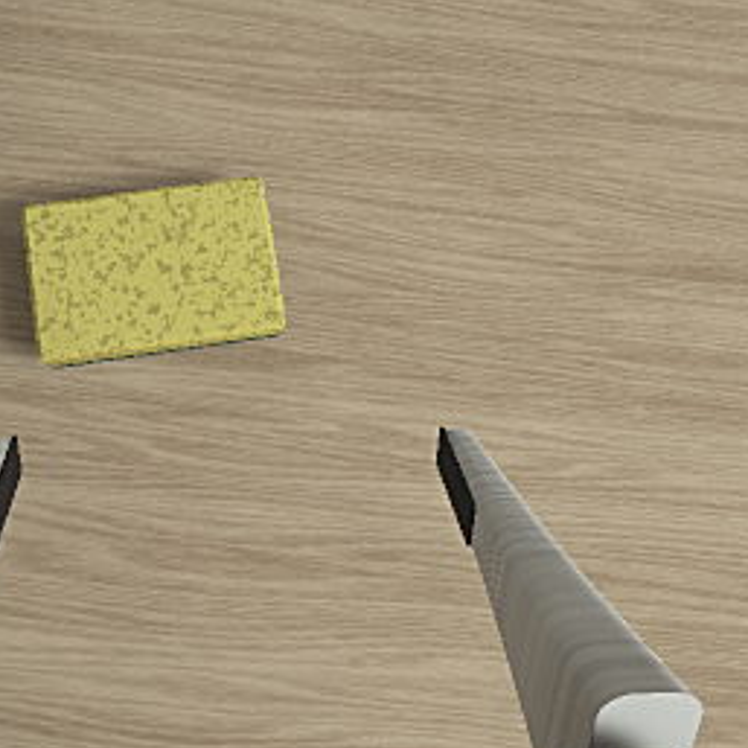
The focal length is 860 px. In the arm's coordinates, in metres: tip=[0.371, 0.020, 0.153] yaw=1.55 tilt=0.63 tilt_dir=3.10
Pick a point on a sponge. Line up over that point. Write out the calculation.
Sponge: at (152, 272)
Where the gripper would land, going straight down: (223, 456)
Gap right in the image ≈ -0.026 m
Gap up in the image ≈ 0.068 m
Image right, in the arm's axes = (cos(yaw), sin(yaw)) = (cos(1.55), sin(1.55)) = (0.021, 1.000)
Image up, in the arm's axes = (-sin(yaw), cos(yaw)) = (-1.000, 0.021)
Move = gap right * image right + gap up * image up = -0.026 * (0.021, 1.000) + 0.068 * (-1.000, 0.021) = (-0.069, -0.025) m
Target = tip + move = (0.371, 0.020) + (-0.069, -0.025) = (0.302, -0.005) m
Distance to move = sqrt((-0.069)^2 + (-0.025)^2) = 0.073 m
Lined up before the move (within 0.02 m)? 0.073 >= 0.02, so no
